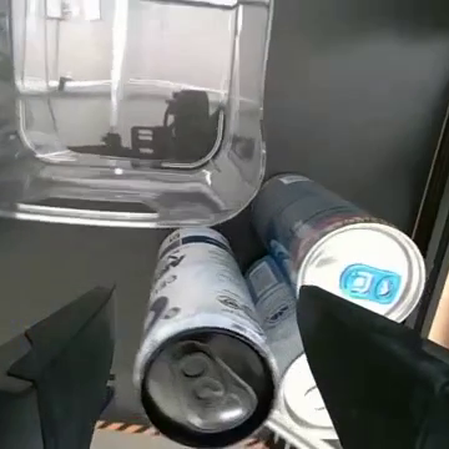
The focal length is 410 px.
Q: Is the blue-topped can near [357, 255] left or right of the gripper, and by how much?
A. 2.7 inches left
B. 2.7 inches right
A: B
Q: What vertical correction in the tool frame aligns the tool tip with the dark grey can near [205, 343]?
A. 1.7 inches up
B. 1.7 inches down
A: B
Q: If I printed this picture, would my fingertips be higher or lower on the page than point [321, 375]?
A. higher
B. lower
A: A
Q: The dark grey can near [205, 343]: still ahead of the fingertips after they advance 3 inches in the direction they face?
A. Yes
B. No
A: B
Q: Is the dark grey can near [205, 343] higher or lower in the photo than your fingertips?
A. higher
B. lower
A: B
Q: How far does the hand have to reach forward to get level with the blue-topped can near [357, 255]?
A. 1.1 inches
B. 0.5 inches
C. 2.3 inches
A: C
